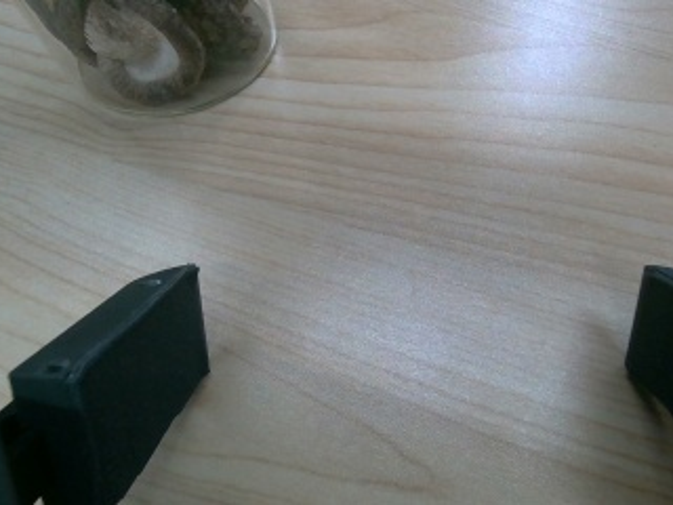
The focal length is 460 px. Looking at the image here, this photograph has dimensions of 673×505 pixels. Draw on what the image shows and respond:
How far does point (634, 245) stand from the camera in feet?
0.34

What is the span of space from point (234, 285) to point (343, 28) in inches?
3.68

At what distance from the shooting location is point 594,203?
11.1cm

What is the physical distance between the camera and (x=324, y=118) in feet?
0.43

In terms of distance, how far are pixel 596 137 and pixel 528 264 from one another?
0.152 feet

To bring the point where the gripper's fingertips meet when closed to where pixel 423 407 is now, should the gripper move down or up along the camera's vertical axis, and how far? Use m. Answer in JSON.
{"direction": "down", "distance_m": 0.025}

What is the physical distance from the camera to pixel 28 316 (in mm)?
109

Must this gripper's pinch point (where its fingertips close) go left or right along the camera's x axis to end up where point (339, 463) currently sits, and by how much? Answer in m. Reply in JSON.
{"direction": "left", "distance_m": 0.018}

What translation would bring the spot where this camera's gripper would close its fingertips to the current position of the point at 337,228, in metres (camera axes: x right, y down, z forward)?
(-0.019, -0.012, 0.002)

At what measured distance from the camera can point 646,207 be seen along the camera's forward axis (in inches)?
4.29

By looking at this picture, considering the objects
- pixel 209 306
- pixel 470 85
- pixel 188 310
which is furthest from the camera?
pixel 470 85

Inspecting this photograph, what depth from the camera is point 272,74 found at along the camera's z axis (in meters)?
0.14

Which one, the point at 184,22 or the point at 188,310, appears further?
the point at 184,22

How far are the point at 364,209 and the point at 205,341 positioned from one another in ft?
0.16

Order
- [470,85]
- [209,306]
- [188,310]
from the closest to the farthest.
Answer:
[188,310]
[209,306]
[470,85]

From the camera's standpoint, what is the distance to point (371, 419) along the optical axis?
9.1 cm

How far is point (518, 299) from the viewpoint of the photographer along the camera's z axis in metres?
0.10

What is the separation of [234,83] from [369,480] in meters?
0.11

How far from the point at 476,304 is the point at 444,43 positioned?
88 mm

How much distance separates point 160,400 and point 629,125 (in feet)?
0.44

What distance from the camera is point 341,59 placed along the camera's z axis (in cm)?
14.1

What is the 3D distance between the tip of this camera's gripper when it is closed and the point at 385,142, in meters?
0.04

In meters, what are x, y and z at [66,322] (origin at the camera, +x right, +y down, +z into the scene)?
(-0.060, 0.016, 0.107)

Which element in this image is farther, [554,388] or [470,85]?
[470,85]

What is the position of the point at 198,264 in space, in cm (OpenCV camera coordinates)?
(-3.2, 0.3, 11.2)

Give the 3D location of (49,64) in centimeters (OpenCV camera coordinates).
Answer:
(-8.8, -5.8, 14.9)
